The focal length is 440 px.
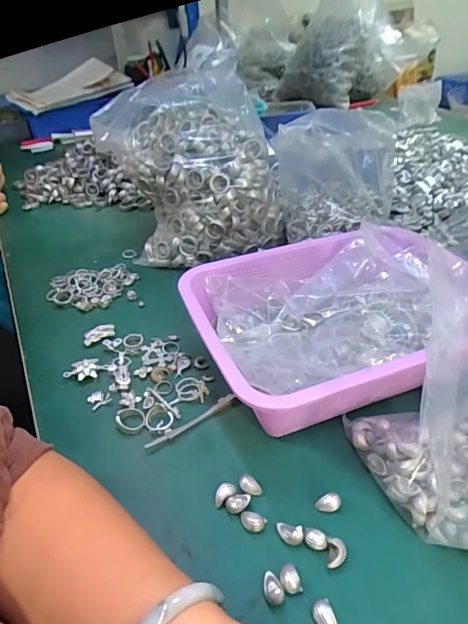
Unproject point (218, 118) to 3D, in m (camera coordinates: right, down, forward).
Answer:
(-0.022, -0.268, 0.603)

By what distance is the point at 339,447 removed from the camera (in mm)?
383

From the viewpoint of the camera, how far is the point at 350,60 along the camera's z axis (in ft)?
4.142

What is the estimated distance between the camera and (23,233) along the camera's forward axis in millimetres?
739

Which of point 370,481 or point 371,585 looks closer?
point 371,585

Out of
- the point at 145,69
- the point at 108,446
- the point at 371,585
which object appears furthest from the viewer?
the point at 145,69

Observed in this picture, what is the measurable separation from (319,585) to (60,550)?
17.1cm

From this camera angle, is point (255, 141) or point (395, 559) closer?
point (395, 559)

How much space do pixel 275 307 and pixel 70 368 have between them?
9.13 inches

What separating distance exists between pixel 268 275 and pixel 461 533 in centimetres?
30.5

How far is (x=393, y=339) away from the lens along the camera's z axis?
428mm

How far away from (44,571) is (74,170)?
761mm

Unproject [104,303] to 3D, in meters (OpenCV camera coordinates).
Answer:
(-0.167, -0.011, 0.560)

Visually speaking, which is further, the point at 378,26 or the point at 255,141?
the point at 378,26

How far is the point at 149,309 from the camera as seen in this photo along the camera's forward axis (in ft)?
1.844

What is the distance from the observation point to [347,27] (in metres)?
1.267

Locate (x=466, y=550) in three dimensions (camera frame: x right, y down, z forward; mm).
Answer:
(165, 169, 309)

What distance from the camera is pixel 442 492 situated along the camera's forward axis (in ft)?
1.058

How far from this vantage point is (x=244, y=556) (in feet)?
1.024

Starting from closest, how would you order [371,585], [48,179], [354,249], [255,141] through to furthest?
[371,585], [354,249], [255,141], [48,179]

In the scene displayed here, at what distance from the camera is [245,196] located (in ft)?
1.845

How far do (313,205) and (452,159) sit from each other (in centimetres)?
47.4

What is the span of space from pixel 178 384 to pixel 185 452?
7.9cm
